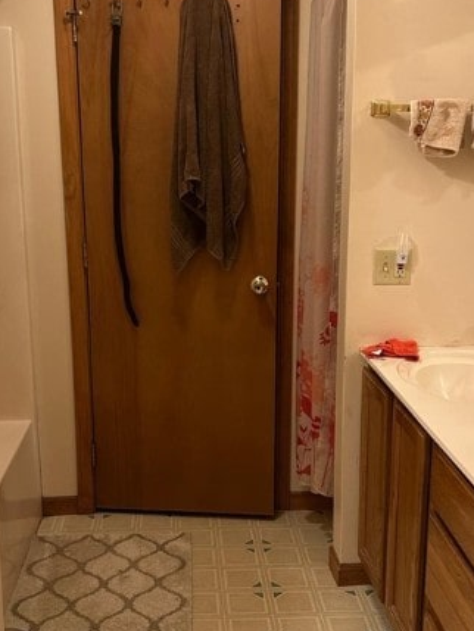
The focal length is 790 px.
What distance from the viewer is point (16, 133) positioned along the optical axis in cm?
298

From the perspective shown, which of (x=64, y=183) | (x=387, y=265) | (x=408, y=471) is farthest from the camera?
(x=64, y=183)

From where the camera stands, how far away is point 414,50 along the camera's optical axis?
2428 mm

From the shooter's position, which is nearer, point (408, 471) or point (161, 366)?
point (408, 471)

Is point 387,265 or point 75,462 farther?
point 75,462

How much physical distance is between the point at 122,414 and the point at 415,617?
153cm

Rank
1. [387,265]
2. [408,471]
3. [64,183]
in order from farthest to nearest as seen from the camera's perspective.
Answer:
[64,183] → [387,265] → [408,471]

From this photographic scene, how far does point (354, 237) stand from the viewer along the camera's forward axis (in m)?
2.52

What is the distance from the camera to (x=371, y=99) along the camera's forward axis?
2449 millimetres

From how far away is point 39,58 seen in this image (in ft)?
9.72

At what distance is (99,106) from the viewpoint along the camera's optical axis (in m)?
2.98

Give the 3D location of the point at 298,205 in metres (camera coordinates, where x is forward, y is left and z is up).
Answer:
(3.09, -0.24, 0.43)

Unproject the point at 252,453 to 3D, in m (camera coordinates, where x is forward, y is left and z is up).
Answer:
(3.24, -0.06, -0.57)

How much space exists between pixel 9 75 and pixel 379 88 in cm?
137

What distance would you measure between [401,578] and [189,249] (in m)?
1.43

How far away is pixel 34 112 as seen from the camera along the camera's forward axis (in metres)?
3.00

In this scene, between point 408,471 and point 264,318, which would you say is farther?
point 264,318

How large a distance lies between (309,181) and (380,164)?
0.47 m

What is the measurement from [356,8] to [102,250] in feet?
4.27

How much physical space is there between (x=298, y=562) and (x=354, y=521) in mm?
340

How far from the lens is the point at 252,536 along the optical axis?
3.15 m

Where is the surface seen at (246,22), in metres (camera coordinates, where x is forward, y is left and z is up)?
(2.90, -0.03, 1.06)

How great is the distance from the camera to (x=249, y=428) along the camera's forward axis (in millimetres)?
3219
